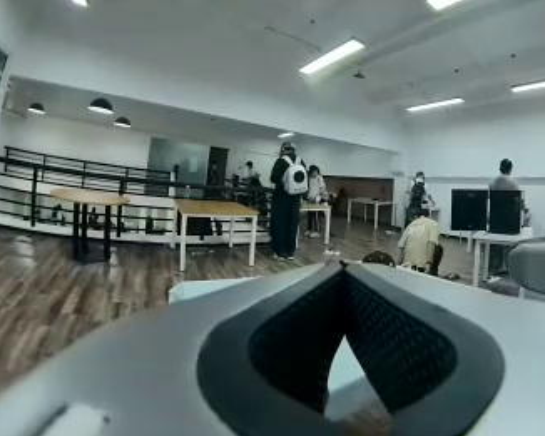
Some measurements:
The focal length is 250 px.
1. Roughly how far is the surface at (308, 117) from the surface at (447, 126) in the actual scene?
3.26 m
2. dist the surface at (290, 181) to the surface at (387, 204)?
3.72 m
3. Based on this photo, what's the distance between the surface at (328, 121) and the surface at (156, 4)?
3.76 m
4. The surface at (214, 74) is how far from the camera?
3.78 m
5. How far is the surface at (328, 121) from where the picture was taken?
4.81 m
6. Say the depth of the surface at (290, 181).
3.43 m
